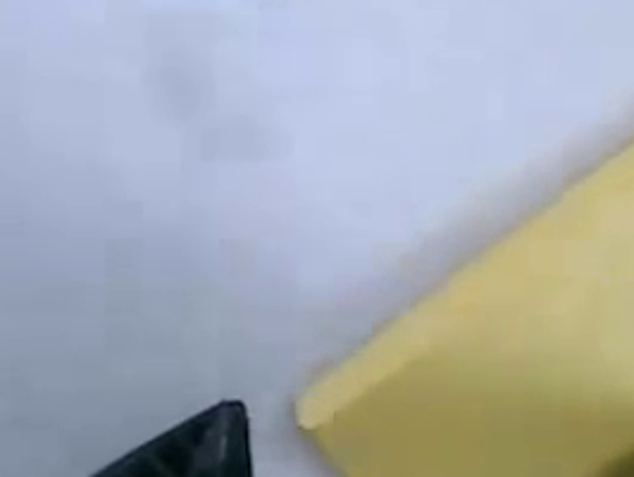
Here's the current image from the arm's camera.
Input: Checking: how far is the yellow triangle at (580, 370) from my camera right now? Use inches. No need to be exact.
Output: Around 5 in.
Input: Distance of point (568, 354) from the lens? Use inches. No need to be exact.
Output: About 5 in from the camera.
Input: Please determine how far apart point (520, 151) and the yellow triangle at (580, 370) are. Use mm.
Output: Roughly 30 mm in a straight line.
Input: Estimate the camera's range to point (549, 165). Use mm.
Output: About 115 mm from the camera.
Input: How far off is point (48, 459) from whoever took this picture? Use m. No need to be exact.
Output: It's roughly 0.13 m from the lens.
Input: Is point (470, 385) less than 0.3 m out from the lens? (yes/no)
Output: Yes.
